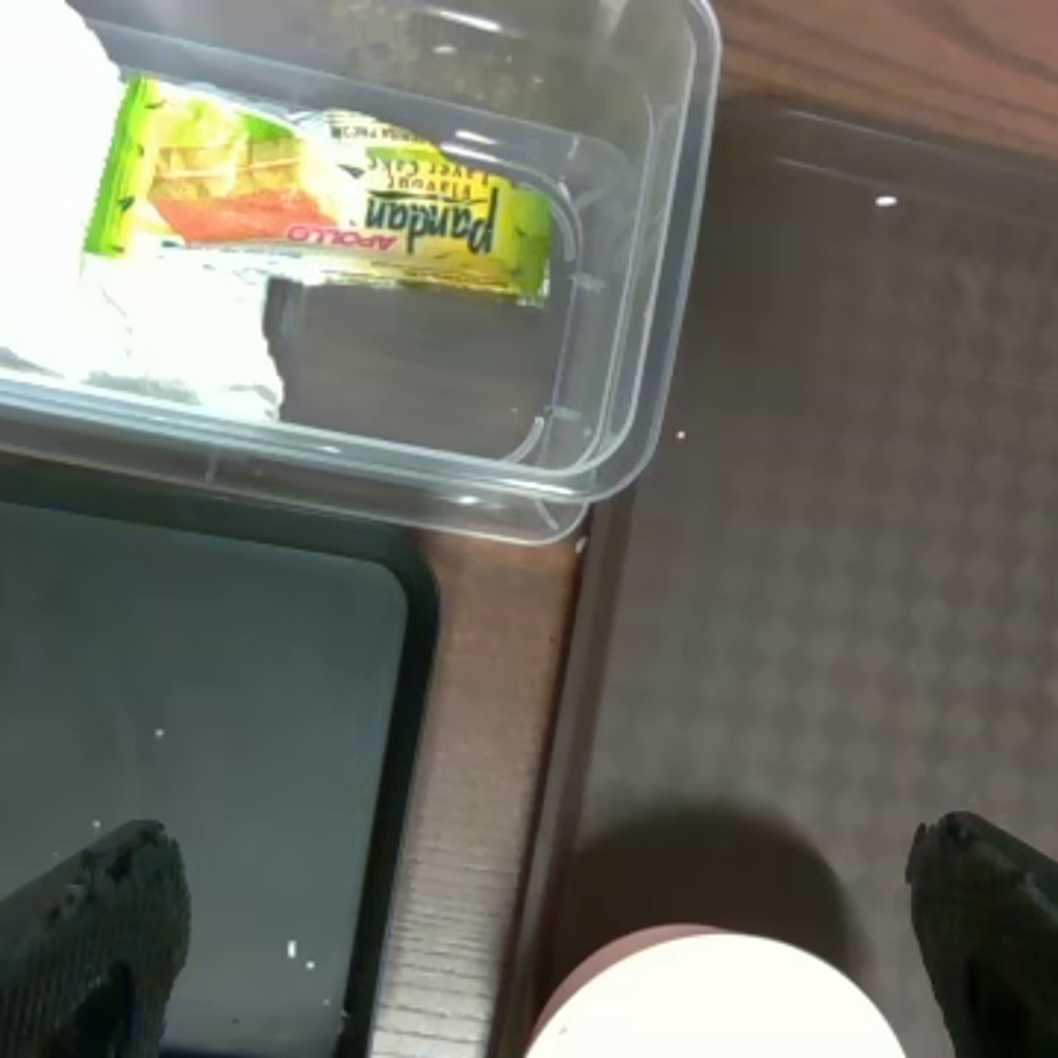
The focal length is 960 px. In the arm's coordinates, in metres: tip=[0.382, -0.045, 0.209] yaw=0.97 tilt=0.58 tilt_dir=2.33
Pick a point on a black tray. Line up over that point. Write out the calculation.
Black tray: at (930, 548)
Going straight down, the gripper lands at: (442, 710)
Error right in the image ≈ 0.167 m
Error up in the image ≈ 0.057 m
Image right, in the arm's axes = (cos(yaw), sin(yaw)) = (cos(0.97), sin(0.97)) = (0.565, 0.825)
Image up, in the arm's axes = (-sin(yaw), cos(yaw)) = (-0.825, 0.565)
Move = error right × image right + error up × image up = 0.167 × (0.565, 0.825) + 0.057 × (-0.825, 0.565) = (0.047, 0.170) m
Target = tip + move = (0.382, -0.045) + (0.047, 0.170) = (0.429, 0.125) m
Distance to move = √(0.047² + 0.170²) = 0.176 m
Lined up before moving (within 0.02 m)? 0.176 ≥ 0.02, so no
